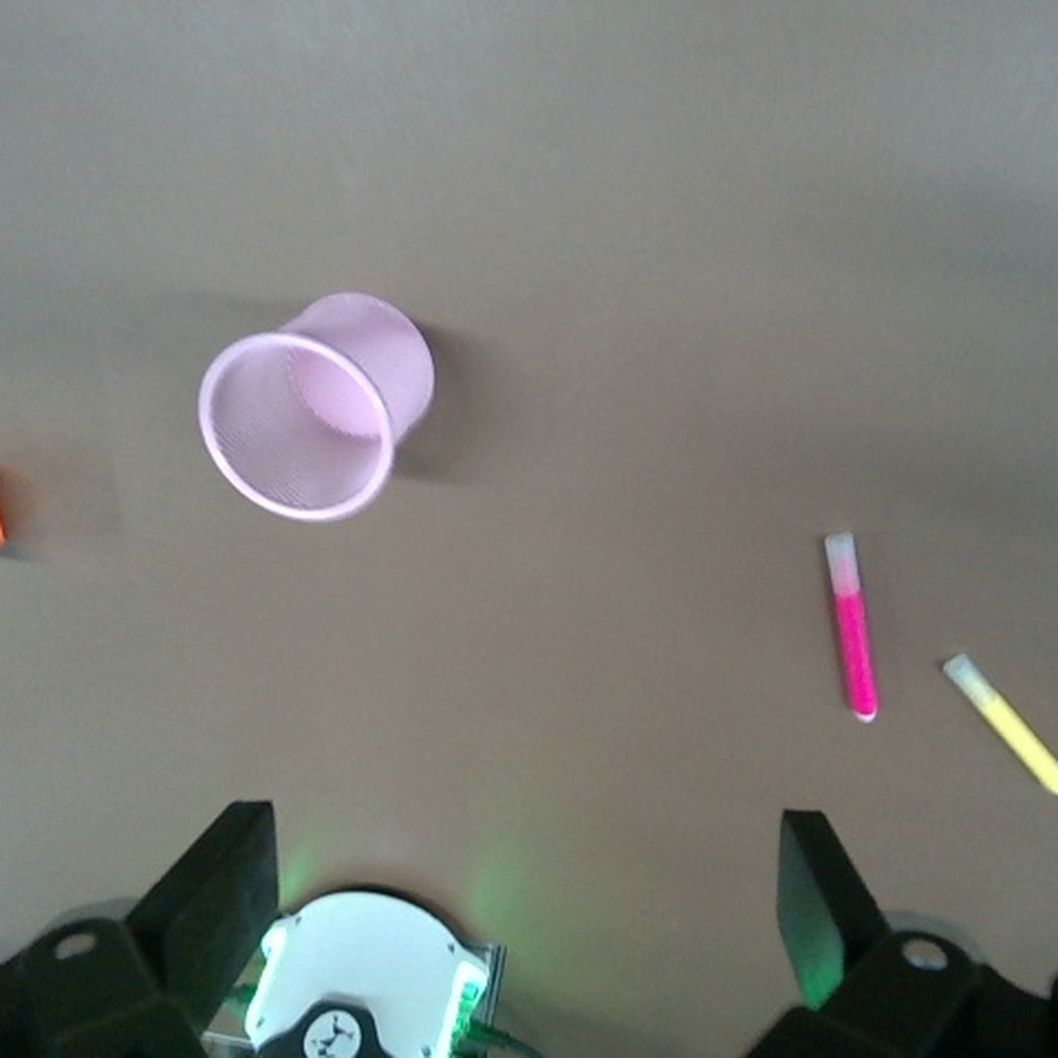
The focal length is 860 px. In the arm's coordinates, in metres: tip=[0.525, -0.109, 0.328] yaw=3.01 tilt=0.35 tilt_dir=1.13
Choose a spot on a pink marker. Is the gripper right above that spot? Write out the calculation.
Pink marker: at (851, 629)
Where the gripper would land: (627, 403)
Error right in the image: about 0.135 m
Error up in the image: about -0.136 m
Image right, in the arm's axes = (cos(yaw), sin(yaw)) = (cos(3.01), sin(3.01)) = (-0.991, 0.131)
Image up, in the arm's axes = (-sin(yaw), cos(yaw)) = (-0.131, -0.991)
Move = error right * image right + error up * image up = 0.135 * (-0.991, 0.131) + (-0.136) * (-0.131, -0.991) = (-0.116, 0.152) m
New position = tip + move = (0.525, -0.109) + (-0.116, 0.152) = (0.409, 0.043) m
Length of the move = sqrt((-0.116)^2 + 0.152^2) = 0.191 m
Lined up (within 0.02 m)? 0.191 >= 0.02, so no
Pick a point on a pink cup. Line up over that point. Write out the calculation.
Pink cup: at (311, 408)
Where the gripper would land: (627, 403)
Error right in the image: about -0.176 m
Error up in the image: about -0.002 m
Image right, in the arm's axes = (cos(yaw), sin(yaw)) = (cos(3.01), sin(3.01)) = (-0.991, 0.131)
Image up, in the arm's axes = (-sin(yaw), cos(yaw)) = (-0.131, -0.991)
Move = error right * image right + error up * image up = -0.176 * (-0.991, 0.131) + (-0.002) * (-0.131, -0.991) = (0.175, -0.021) m
New position = tip + move = (0.525, -0.109) + (0.175, -0.021) = (0.700, -0.130) m
Length of the move = sqrt(0.175^2 + (-0.021)^2) = 0.176 m
Lined up already (within 0.02 m)? 0.176 >= 0.02, so no
